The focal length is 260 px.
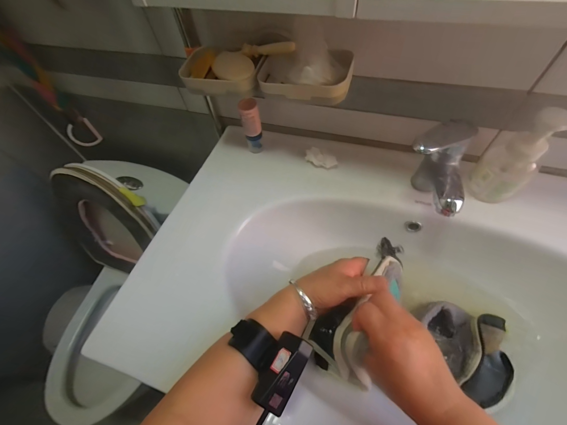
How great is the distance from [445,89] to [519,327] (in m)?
0.401

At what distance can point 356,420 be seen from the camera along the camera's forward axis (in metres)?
0.345

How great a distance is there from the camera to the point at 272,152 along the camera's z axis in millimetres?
541

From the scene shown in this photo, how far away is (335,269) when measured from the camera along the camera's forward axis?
0.326 metres

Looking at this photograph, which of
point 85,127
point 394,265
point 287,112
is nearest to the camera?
point 394,265

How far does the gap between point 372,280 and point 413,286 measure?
0.728 feet

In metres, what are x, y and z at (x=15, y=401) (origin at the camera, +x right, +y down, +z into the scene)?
(-1.129, 0.794, 1.084)

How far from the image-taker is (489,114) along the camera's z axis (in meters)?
0.401

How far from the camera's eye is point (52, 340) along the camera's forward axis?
871mm

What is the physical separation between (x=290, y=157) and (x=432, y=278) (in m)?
0.354

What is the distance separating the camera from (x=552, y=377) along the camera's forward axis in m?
0.375

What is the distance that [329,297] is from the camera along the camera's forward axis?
0.305 m

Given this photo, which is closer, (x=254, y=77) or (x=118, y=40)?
(x=254, y=77)

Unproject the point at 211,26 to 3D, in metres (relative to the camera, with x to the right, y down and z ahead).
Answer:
(-0.116, -0.299, 0.413)

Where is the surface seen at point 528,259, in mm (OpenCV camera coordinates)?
(391, 75, 411)

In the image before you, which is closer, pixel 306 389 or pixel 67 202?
pixel 306 389

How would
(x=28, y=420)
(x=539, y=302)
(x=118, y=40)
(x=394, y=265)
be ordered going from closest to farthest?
(x=394, y=265) → (x=539, y=302) → (x=118, y=40) → (x=28, y=420)

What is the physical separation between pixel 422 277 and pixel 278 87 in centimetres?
40.8

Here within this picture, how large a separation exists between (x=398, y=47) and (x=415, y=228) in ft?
0.967

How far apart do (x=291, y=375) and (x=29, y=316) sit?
1.344m

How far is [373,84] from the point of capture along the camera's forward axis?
43.4 centimetres

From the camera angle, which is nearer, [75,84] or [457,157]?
[457,157]

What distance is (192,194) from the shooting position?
481mm
